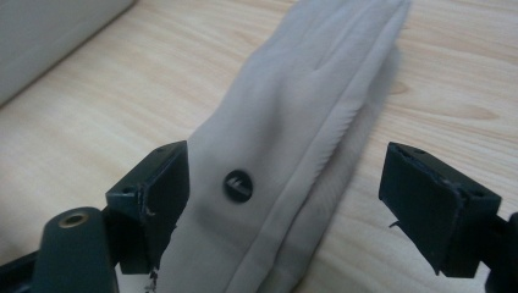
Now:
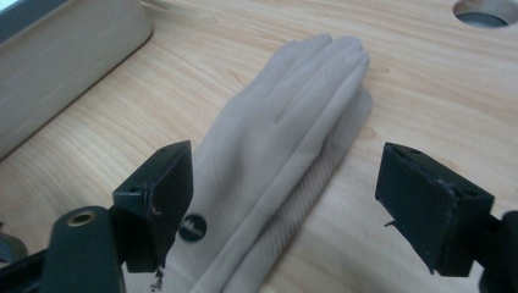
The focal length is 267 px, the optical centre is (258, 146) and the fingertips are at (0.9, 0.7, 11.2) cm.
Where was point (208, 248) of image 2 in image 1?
[256, 210]
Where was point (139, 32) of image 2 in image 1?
out of view
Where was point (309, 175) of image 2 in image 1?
[351, 128]
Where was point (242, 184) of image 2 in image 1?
[283, 139]
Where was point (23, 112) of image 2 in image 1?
out of view
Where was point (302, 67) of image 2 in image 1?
[332, 16]
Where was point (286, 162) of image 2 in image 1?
[330, 113]
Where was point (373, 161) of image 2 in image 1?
[410, 115]
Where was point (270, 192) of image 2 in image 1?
[315, 146]
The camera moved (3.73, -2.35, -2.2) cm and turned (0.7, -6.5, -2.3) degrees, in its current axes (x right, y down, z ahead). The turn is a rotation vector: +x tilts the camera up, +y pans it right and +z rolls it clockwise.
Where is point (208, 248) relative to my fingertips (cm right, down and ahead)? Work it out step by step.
Same point in image 1: (256, 210)
Lens distortion: small
Without the rotation = (256, 210) rotated by (-0.7, 6.5, 2.3) degrees = (284, 214)
Shift in x = 284 - 208 = 76 px
Pixels from centre = 284 - 258 = 26 px
Depth = (focal length * move right - pixels from centre * move ahead) / shift = (267 * 3.73 - 26 * (-2.2)) / 76 = (995.91 - (-57.2)) / 76 = 1053.11 / 76 = 13.9 cm
Right of the camera = (x - centre x) * depth / focal length = (208 - 258) * 13.9 / 267 = -2.6 cm
Down from the camera = (y - centre y) * depth / focal length = (248 - 146) * 13.9 / 267 = 5.3 cm
Offset = (right, down, depth) - fingertips = (-2.6, 5.3, 13.9) - (0.9, 0.7, 11.2) = (-3.5, 4.6, 2.7) cm
If I closed now, would that point be between the fingertips? no
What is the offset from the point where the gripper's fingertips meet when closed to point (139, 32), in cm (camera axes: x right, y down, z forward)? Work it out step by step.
Same point in image 1: out of view, so can't triangulate
Estimated depth ≈ 28.4 cm
Right of the camera ≈ -12.8 cm
Down from the camera ≈ -12.3 cm
Offset = (right, down, depth) - fingertips = (-12.8, -12.3, 28.4) - (0.9, 0.7, 11.2) = (-13.7, -13.0, 17.2) cm
If I closed now, would that point be between the fingertips? no
